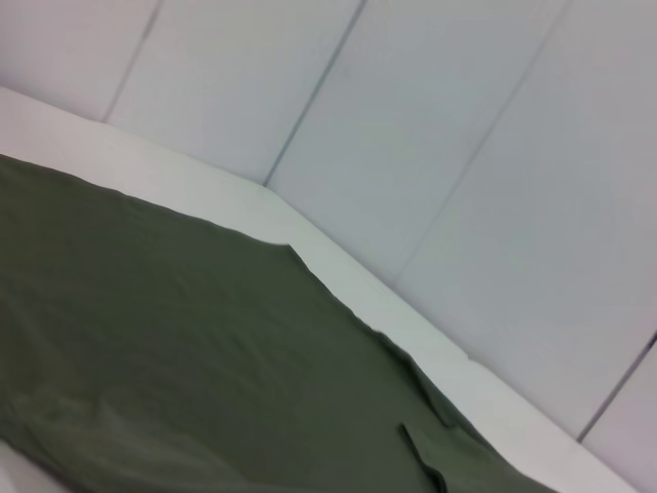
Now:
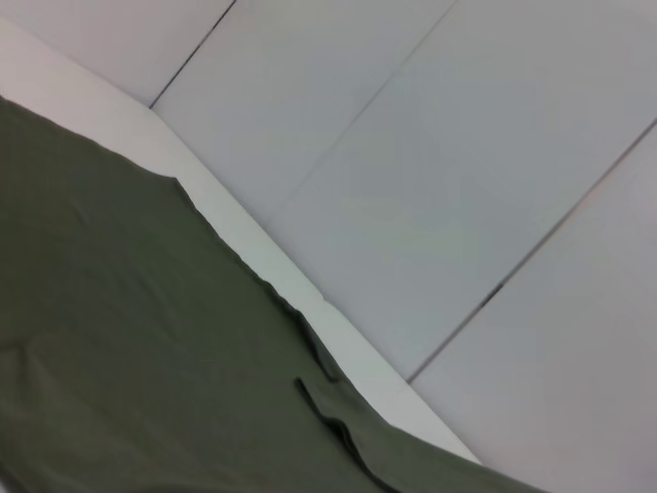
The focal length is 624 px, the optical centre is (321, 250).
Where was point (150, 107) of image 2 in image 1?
[264, 184]
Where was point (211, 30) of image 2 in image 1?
[311, 102]
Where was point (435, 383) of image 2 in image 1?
[608, 439]
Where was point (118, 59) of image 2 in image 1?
[230, 148]
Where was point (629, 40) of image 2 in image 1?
out of view
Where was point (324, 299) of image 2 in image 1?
[467, 356]
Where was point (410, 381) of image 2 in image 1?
[580, 439]
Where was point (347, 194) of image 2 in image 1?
[473, 244]
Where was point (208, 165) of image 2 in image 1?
[327, 233]
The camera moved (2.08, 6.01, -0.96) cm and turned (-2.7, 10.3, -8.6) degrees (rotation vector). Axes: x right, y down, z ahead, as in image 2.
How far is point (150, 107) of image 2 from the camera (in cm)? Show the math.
Match in image 1: (264, 184)
Lens distortion: small
Corrected for the turn = (264, 184) rotated by (2.7, -10.3, 8.6) degrees = (161, 135)
Parallax in y = 135 - 107 = 28 px
Pixels from centre = 135 - 250 = -115 px
Depth = (focal length * move down - pixels from centre * move ahead) / parallax = (624 * 6.01 - (-115) * (-0.96)) / 28 = (3750.24 - 110.4) / 28 = 3639.84 / 28 = 130.0 cm
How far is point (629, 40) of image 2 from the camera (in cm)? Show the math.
Match in image 1: out of view, so can't triangulate
Depth by eye: about 92.5 cm
